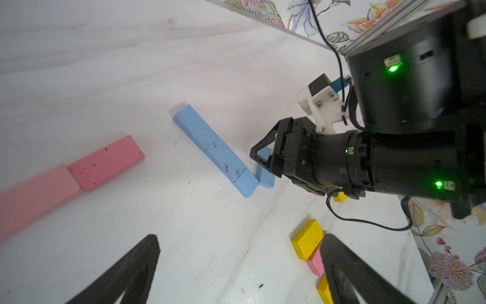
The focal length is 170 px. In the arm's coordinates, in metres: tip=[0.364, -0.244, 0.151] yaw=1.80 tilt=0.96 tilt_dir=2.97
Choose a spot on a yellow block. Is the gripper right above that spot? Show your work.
Yellow block: at (306, 241)
Going straight down, the gripper lands at: (187, 233)
Gap right in the image: about 0.186 m
Gap up in the image: about -0.017 m
Image right, in the arm's axes = (cos(yaw), sin(yaw)) = (cos(1.80), sin(1.80)) = (-0.227, 0.974)
Image up, in the arm's axes = (-sin(yaw), cos(yaw)) = (-0.974, -0.227)
Move = gap right * image right + gap up * image up = 0.186 * (-0.227, 0.974) + (-0.017) * (-0.974, -0.227) = (-0.026, 0.185) m
Goal = tip + move = (0.364, -0.244) + (-0.026, 0.185) = (0.338, -0.059) m
Length of the move = sqrt((-0.026)^2 + 0.185^2) = 0.187 m
Lined up (within 0.02 m)? 0.187 >= 0.02, so no
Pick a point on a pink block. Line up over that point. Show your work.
Pink block: at (103, 165)
Going straight down, the gripper lands at: (187, 233)
Gap right in the image: about -0.094 m
Gap up in the image: about 0.062 m
Image right, in the arm's axes = (cos(yaw), sin(yaw)) = (cos(1.80), sin(1.80)) = (-0.227, 0.974)
Image up, in the arm's axes = (-sin(yaw), cos(yaw)) = (-0.974, -0.227)
Move = gap right * image right + gap up * image up = -0.094 * (-0.227, 0.974) + 0.062 * (-0.974, -0.227) = (-0.039, -0.106) m
Goal = tip + move = (0.364, -0.244) + (-0.039, -0.106) = (0.325, -0.350) m
Length of the move = sqrt((-0.039)^2 + (-0.106)^2) = 0.113 m
Lined up before moving (within 0.02 m)? 0.113 >= 0.02, so no
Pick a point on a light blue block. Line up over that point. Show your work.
Light blue block: at (247, 183)
Going straight down, the gripper lands at: (187, 233)
Gap right in the image: about 0.076 m
Gap up in the image: about 0.060 m
Image right, in the arm's axes = (cos(yaw), sin(yaw)) = (cos(1.80), sin(1.80)) = (-0.227, 0.974)
Image up, in the arm's axes = (-sin(yaw), cos(yaw)) = (-0.974, -0.227)
Move = gap right * image right + gap up * image up = 0.076 * (-0.227, 0.974) + 0.060 * (-0.974, -0.227) = (-0.076, 0.060) m
Goal = tip + move = (0.364, -0.244) + (-0.076, 0.060) = (0.288, -0.184) m
Length of the move = sqrt((-0.076)^2 + 0.060^2) = 0.097 m
Lined up before moving (within 0.02 m)? 0.097 >= 0.02, so no
